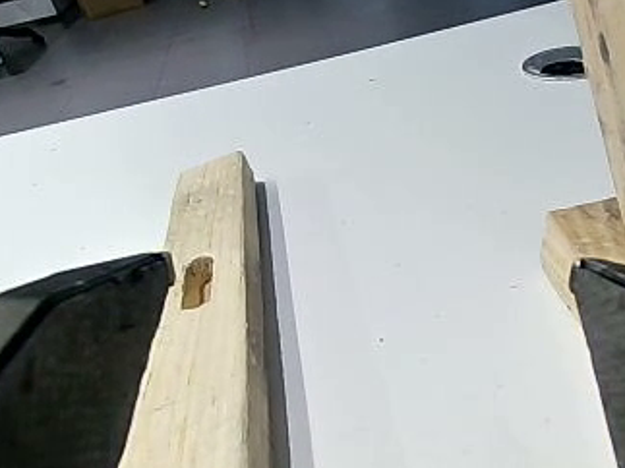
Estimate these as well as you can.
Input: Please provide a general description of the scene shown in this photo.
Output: The photo shows a white tabletop with pale wooden pieces on it, one of which has a rounded slot cut into it. Dark gripper fingers extend into view from the left and right edges. A grey floor is visible beyond the table.
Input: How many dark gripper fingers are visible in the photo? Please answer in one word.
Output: Two
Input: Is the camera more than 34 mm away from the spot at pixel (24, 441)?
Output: yes
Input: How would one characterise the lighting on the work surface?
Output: Bright, with soft shadows
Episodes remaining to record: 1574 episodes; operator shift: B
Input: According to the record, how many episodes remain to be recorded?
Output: 1574 episodes
